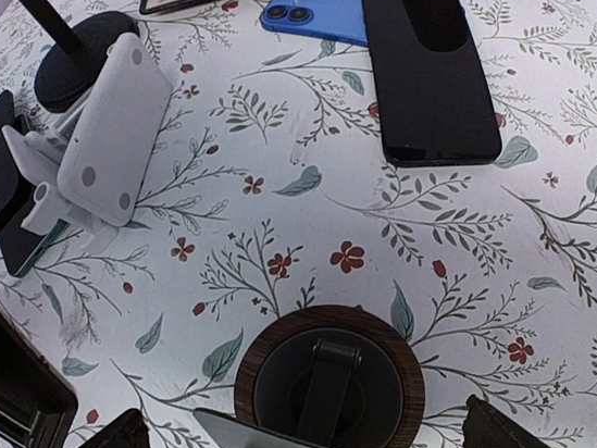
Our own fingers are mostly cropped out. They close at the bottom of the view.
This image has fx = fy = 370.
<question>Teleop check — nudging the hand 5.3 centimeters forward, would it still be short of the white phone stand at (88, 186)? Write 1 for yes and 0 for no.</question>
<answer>1</answer>
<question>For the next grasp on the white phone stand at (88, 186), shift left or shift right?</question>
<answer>left</answer>
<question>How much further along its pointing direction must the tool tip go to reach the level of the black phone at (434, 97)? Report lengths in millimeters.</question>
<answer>152 millimeters</answer>
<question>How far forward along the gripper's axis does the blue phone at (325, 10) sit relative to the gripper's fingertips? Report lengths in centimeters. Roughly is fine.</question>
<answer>22 centimeters</answer>
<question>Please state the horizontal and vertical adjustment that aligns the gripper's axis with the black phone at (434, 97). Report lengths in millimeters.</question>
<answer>right 78 millimeters; up 80 millimeters</answer>
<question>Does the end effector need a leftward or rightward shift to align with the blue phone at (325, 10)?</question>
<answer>right</answer>
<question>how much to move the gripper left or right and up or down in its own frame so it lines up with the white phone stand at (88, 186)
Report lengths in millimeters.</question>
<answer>left 111 millimeters; up 41 millimeters</answer>
